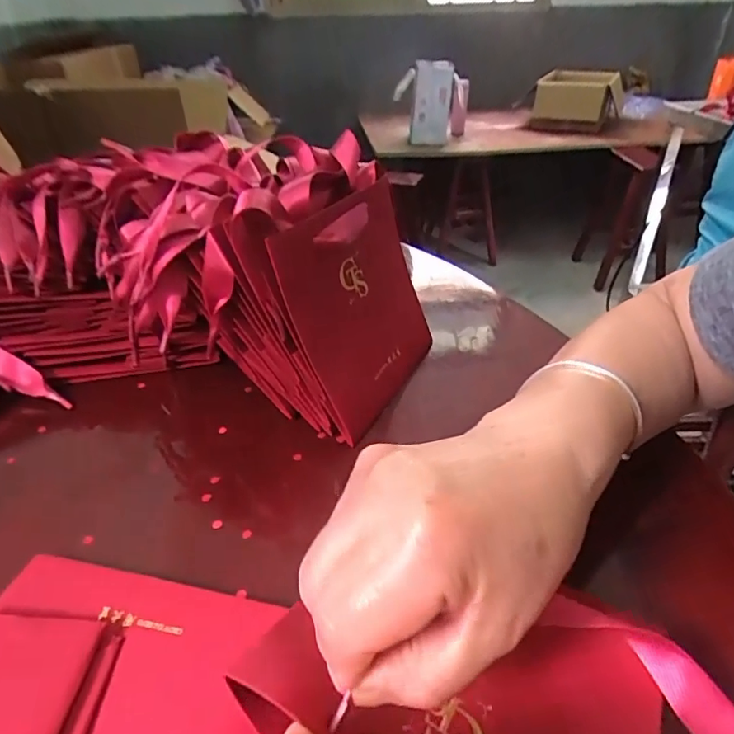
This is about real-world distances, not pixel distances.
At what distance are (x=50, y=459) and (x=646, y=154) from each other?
8.437 feet

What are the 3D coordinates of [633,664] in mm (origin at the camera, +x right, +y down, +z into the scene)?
(113, 126, 224)

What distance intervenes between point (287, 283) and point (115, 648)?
0.641ft

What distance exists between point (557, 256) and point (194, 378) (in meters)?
2.516

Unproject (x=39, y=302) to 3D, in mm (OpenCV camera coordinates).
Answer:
(-244, -48, 394)

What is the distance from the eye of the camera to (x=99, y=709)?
209 mm

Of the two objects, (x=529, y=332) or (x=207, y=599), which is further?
(x=529, y=332)

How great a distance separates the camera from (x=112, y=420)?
416 mm

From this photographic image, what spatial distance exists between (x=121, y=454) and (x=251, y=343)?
6.87 inches

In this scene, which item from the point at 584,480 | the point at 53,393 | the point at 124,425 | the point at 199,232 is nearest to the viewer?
the point at 584,480

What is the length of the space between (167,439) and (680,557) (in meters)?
0.367

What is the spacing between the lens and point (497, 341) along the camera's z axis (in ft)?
1.583

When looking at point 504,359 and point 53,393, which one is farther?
point 504,359

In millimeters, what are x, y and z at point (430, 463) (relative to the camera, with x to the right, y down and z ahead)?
(21, 31, 173)

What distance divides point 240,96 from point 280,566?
2.582 metres

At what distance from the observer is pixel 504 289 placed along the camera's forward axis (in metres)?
2.454

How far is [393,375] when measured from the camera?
397 millimetres

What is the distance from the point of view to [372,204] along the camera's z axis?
36.3 centimetres

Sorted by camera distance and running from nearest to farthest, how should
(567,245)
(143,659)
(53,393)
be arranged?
(143,659) → (53,393) → (567,245)

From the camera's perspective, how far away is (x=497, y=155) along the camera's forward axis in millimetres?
2499

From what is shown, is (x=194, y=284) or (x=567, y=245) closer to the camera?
(x=194, y=284)

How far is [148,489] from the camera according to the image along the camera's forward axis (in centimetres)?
43.1

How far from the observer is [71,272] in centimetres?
41.2
